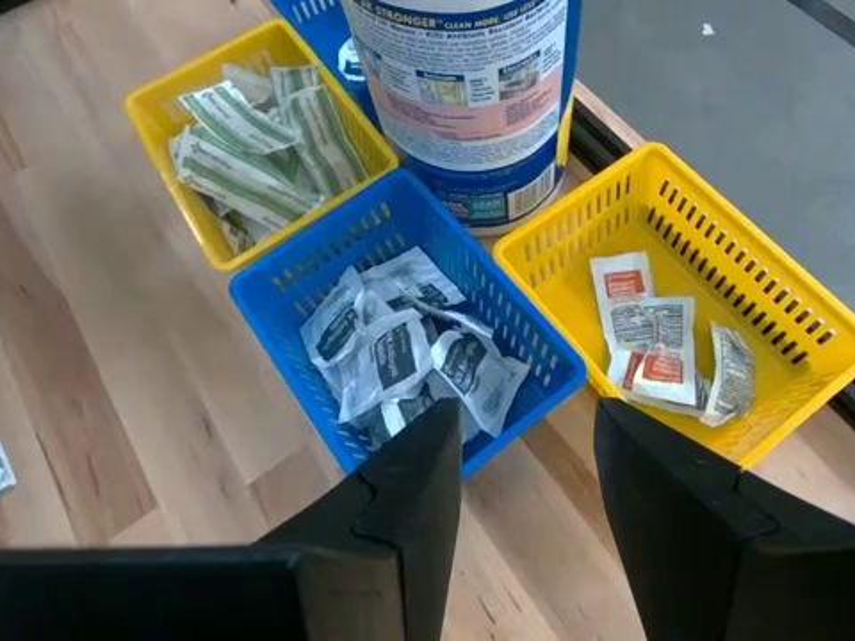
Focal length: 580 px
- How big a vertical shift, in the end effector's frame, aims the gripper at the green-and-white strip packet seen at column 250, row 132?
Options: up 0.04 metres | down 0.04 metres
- up 0.04 metres
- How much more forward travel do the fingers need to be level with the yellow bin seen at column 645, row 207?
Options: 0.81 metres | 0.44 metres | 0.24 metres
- 0.24 metres
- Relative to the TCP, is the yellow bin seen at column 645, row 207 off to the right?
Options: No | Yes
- Yes
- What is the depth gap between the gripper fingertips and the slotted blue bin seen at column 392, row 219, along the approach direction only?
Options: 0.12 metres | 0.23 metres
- 0.23 metres
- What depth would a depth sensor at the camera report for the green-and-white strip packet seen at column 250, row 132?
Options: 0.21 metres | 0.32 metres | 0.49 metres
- 0.32 metres
